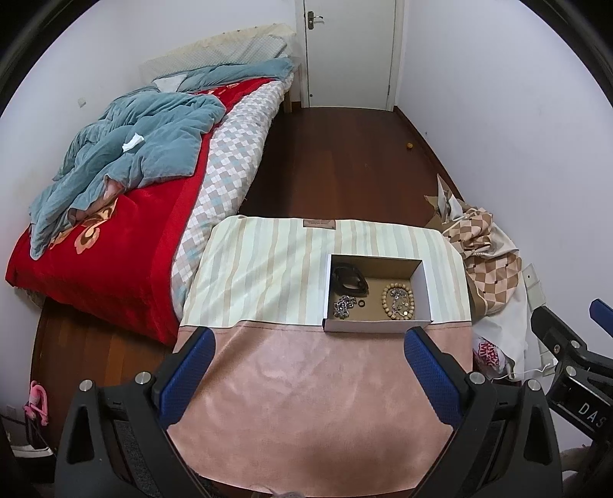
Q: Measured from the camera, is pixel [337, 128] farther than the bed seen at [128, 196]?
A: Yes
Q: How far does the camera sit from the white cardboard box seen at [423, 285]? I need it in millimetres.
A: Its depth is about 383 mm.
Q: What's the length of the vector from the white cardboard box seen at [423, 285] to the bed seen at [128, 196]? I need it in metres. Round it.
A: About 0.86 m, straight-line.
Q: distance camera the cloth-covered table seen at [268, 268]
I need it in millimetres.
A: It's about 476 mm away.
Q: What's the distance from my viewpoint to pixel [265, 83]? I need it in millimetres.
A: Its depth is about 1199 mm.
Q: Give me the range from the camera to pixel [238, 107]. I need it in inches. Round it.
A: Estimated at 37 in.
